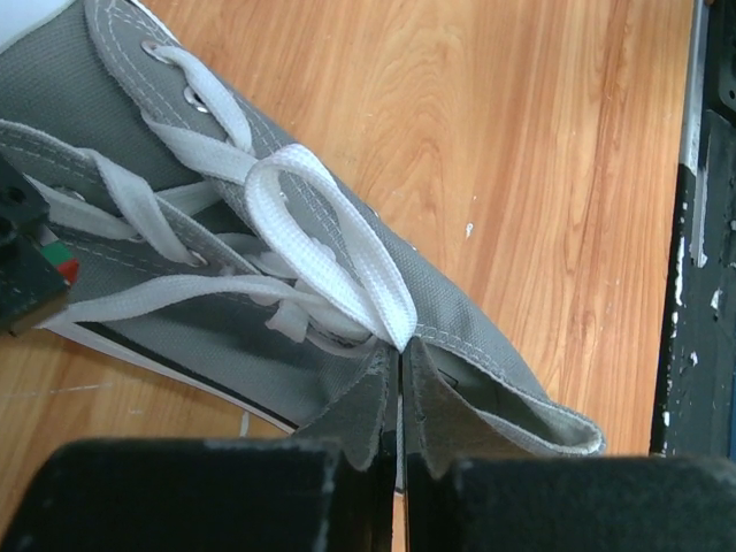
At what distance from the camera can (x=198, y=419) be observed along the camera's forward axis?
174 millimetres

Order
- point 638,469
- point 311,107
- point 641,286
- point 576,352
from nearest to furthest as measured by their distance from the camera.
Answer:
point 638,469 → point 311,107 → point 576,352 → point 641,286

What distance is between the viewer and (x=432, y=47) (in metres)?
0.231

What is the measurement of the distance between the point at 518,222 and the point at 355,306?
14.6cm

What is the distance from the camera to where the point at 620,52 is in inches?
11.13

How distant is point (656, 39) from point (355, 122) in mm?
222

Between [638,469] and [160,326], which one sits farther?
[160,326]

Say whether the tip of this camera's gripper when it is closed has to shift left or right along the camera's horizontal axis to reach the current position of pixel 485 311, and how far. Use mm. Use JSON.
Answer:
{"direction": "right", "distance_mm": 44}

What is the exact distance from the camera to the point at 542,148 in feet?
0.820

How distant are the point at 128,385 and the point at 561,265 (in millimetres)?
197

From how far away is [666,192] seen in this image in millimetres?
285

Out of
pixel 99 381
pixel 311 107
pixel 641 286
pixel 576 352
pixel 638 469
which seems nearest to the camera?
pixel 638 469

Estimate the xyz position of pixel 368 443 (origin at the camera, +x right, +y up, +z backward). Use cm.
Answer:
(0.0, -2.4, -7.0)

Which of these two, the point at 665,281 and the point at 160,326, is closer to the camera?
the point at 160,326

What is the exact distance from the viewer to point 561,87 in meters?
0.261

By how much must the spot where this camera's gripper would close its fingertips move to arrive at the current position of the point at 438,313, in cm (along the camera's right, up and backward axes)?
(1.2, 0.7, -0.8)

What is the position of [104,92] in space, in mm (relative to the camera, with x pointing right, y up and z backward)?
(-69, 48, -136)

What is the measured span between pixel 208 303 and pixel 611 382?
0.204 m

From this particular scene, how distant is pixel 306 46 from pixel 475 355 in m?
0.142

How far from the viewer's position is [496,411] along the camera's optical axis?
0.158 metres

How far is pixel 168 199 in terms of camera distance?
0.142 m

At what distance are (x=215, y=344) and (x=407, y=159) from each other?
11.4cm

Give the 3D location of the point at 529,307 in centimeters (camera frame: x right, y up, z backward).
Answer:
(7.8, -1.5, -23.4)

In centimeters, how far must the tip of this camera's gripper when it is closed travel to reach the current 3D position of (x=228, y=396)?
6.4

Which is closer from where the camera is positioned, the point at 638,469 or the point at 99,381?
the point at 638,469

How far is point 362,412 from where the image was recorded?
8.6 cm

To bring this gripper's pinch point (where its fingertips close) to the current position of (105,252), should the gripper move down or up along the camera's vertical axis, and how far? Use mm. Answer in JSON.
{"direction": "up", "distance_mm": 25}
